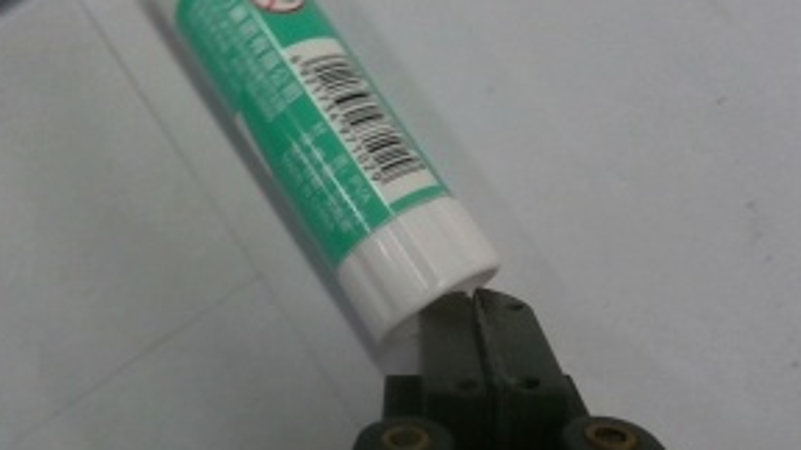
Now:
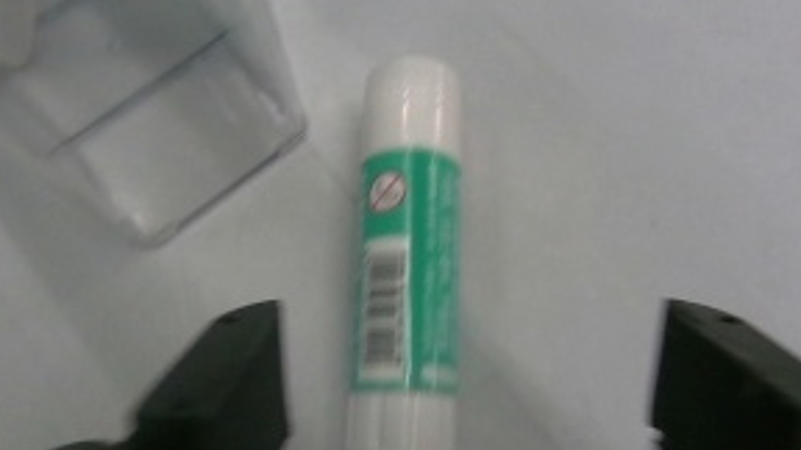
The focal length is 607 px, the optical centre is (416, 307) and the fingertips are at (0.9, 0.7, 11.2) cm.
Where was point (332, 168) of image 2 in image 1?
[93, 11]
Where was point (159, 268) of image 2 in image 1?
out of view
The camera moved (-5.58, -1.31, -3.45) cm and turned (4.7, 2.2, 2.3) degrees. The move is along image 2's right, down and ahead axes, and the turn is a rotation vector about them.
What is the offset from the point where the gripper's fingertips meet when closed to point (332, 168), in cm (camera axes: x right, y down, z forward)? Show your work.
In image 1: (93, 11)
Lens distortion: small
Corrected for the turn = (93, 11) rotated by (-4.7, -2.2, -2.3) degrees = (64, 78)
Disparity in x = 64 - 332 = -268 px
Pixels from centre = 64 - 416 = -352 px
Depth = (focal length × move right - pixels from centre × move ahead) / disparity = (607 × (-5.58) - (-352) × (-3.45)) / (-268) = (-3387.06 - 1214.4) / (-268) = -4601.46 / (-268) = 17.2 cm
Right of the camera = (x - centre x) × depth / focal length = (332 - 416) × 17.2 / 607 = -2.4 cm
Down from the camera = (y - centre y) × depth / focal length = (168 - 307) × 17.2 / 607 = -3.9 cm
From the fingertips = (right, down, depth) - fingertips = (-2.4, -3.9, 17.2) - (0.9, 0.7, 11.2) = (-3.3, -4.6, 6.0) cm
Is that point where the fingertips would close? no
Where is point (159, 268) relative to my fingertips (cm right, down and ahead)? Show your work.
In image 1: out of view, so can't triangulate
Depth ≈ 16.3 cm
Right of the camera = (x - centre x) × depth / focal length = (159 - 416) × 16.3 / 607 = -6.9 cm
Down from the camera = (y - centre y) × depth / focal length = (268 - 307) × 16.3 / 607 = -1.0 cm
From the fingertips = (right, down, depth) - fingertips = (-6.9, -1.0, 16.3) - (0.9, 0.7, 11.2) = (-7.8, -1.7, 5.1) cm
Is that point where the fingertips would close? no
